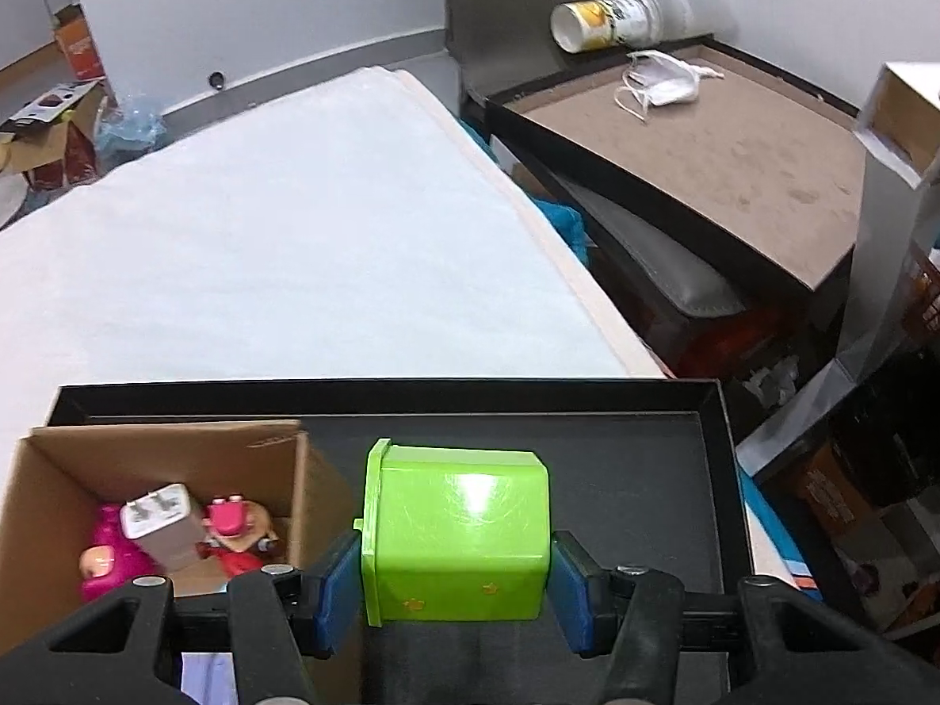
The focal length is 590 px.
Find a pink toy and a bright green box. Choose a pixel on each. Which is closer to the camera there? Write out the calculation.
Pink toy: pixel (105, 564), depth ≈ 23.8 cm
Bright green box: pixel (457, 530), depth ≈ 12.6 cm
Depths: 12.6 < 23.8
Closer to the camera: bright green box
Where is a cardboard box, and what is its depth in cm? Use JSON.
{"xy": [45, 504], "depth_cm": 22.7}
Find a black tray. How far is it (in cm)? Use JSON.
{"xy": [647, 504], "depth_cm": 29.0}
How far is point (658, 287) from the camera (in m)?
0.398
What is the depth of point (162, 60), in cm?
107.8
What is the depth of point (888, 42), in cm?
42.2
